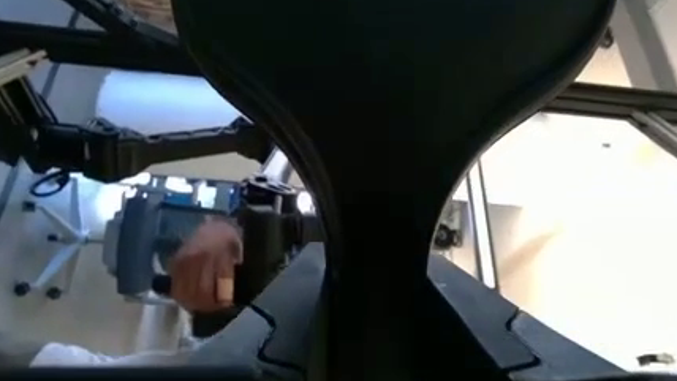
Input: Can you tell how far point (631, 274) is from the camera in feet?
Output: 8.5 feet
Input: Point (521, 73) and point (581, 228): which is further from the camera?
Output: Point (581, 228)
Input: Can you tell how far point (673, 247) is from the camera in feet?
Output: 7.9 feet
